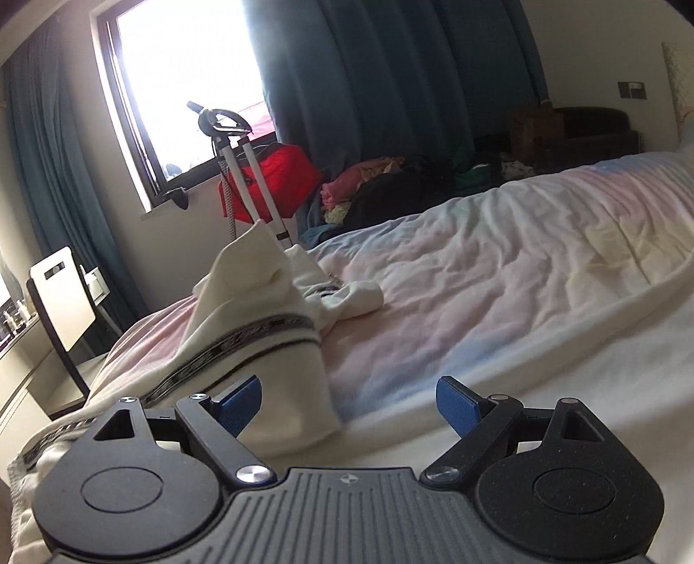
In the depth comparison of the spot at pixel (x=323, y=54) and the spot at pixel (x=219, y=123), the closer one is the spot at pixel (x=219, y=123).
The actual distance between the spot at pixel (x=323, y=54) and the spot at pixel (x=132, y=217) is close to 126.0 cm.
Comparing how far the spot at pixel (x=109, y=137) and the spot at pixel (x=256, y=529) are from the camera, the farther is the spot at pixel (x=109, y=137).
distance from the spot at pixel (x=325, y=170) to the spot at pixel (x=219, y=123) is roughly 58.4 cm
The distance of the spot at pixel (x=256, y=529) from the spot at pixel (x=167, y=72) is about 194.4 cm.
The range from the camera to the spot at pixel (x=325, y=170) is 134.9 cm.
The camera depth at the spot at pixel (x=132, y=217) is 139.1 cm.
The spot at pixel (x=167, y=72) lies at roughly 118.3 cm from the camera.
